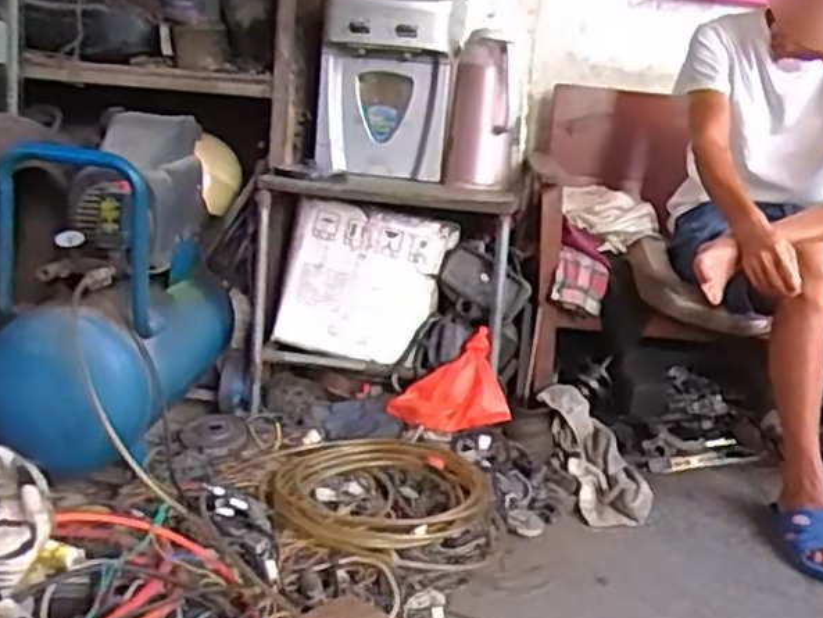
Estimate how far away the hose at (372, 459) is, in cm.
141.0
